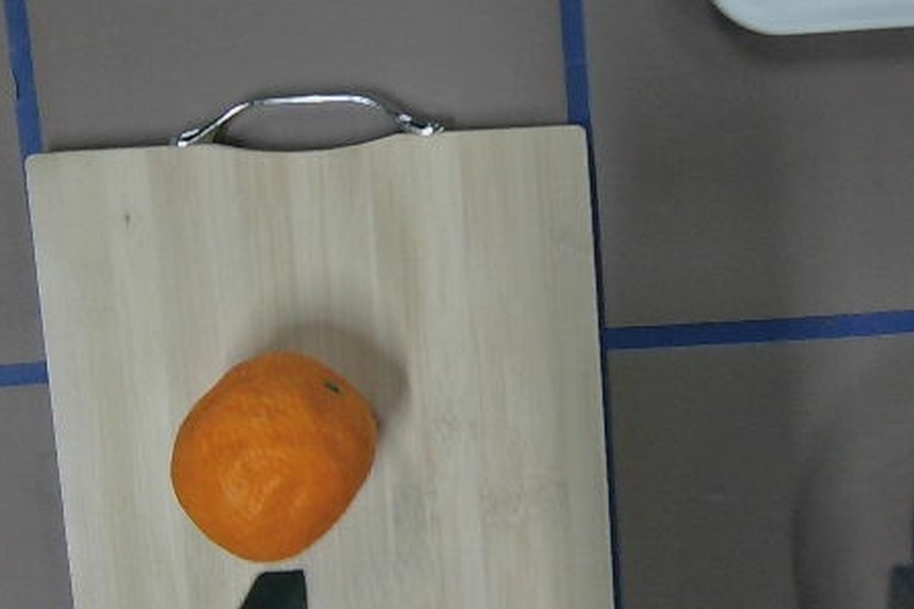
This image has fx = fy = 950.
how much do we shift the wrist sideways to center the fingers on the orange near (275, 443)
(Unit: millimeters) 93 mm left
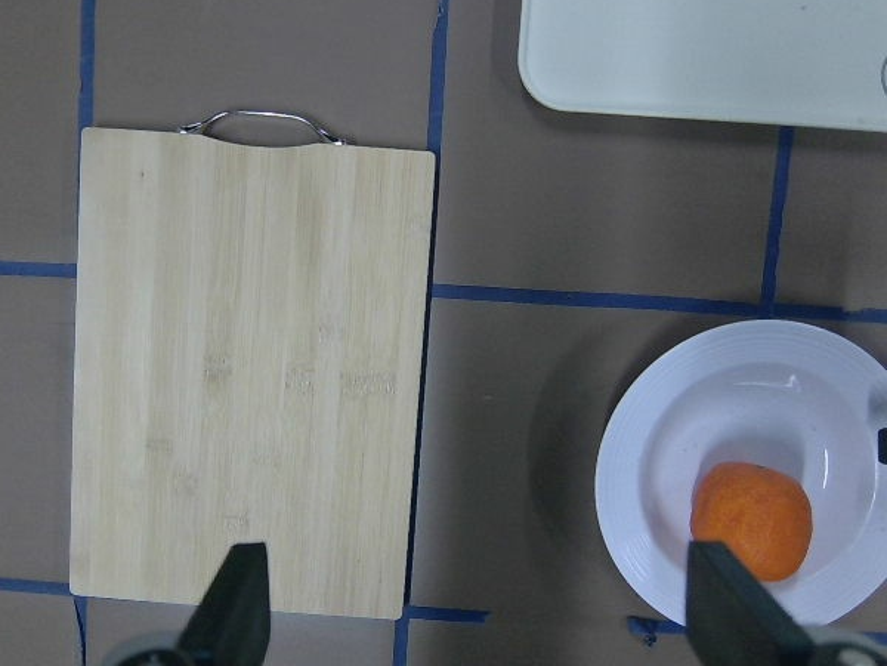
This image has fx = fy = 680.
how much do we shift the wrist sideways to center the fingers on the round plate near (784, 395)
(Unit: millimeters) 244 mm right
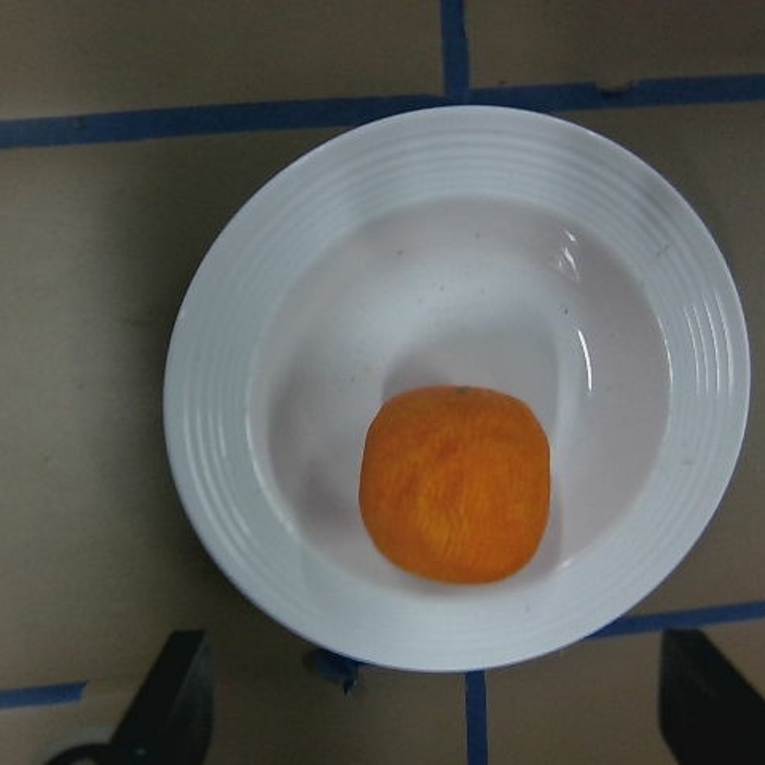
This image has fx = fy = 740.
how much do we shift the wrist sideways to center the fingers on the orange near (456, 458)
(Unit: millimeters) 18 mm right
